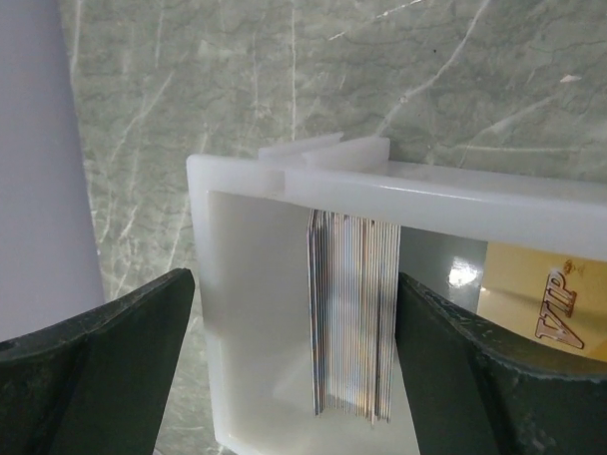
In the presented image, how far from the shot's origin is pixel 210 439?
12.67 inches

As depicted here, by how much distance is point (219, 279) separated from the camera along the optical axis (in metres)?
0.13

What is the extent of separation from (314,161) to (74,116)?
0.26m

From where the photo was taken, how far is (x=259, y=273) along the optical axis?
0.471 feet

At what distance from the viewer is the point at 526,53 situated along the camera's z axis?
13.3 centimetres

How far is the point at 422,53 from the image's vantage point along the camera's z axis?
0.495ft

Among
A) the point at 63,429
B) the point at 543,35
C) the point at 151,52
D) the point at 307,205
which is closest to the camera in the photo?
the point at 63,429

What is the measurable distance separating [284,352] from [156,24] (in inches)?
7.55

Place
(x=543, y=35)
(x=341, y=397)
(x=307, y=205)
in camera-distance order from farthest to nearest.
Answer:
(x=341, y=397), (x=543, y=35), (x=307, y=205)

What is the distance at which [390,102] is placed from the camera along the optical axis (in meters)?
0.16

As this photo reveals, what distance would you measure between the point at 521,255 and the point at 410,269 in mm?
48

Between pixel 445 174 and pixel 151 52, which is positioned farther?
pixel 151 52

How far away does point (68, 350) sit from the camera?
0.07 meters

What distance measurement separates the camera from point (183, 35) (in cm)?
21.2

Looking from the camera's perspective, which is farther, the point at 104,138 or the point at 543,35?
the point at 104,138

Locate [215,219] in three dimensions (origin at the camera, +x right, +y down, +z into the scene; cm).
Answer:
(-2.8, -0.3, 12.5)

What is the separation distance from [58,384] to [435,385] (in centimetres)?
8.1

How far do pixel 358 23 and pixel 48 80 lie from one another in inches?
9.57

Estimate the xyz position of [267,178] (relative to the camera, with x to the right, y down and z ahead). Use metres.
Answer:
(-0.010, -0.014, 0.109)

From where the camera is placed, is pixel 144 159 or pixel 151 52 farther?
pixel 144 159

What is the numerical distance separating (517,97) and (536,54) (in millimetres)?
14

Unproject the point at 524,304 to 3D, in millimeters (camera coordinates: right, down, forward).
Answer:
(85, 30, 149)

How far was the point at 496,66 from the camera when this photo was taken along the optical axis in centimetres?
13.9
